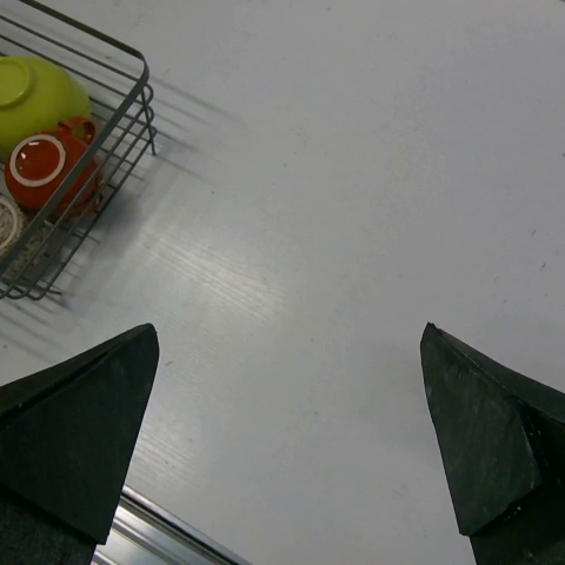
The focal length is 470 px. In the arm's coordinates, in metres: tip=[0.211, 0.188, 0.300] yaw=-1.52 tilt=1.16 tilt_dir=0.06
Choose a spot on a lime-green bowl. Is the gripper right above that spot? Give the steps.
Lime-green bowl: at (24, 94)
Going straight down, the gripper lands at: (308, 388)
Offset right in the picture ≈ -0.261 m
Offset up in the picture ≈ 0.260 m
Picture right, in the arm's axes = (cos(yaw), sin(yaw)) = (cos(-1.52), sin(-1.52)) = (0.051, -0.999)
Picture up, in the arm's axes = (-sin(yaw), cos(yaw)) = (0.999, 0.051)
Move = offset right × picture right + offset up × picture up = -0.261 × (0.051, -0.999) + 0.260 × (0.999, 0.051) = (0.246, 0.274) m
New position = tip + move = (0.211, 0.188) + (0.246, 0.274) = (0.457, 0.462) m
Length of the move = √(0.246² + 0.274²) = 0.368 m
Lined up (within 0.02 m)? 0.368 ≥ 0.02, so no
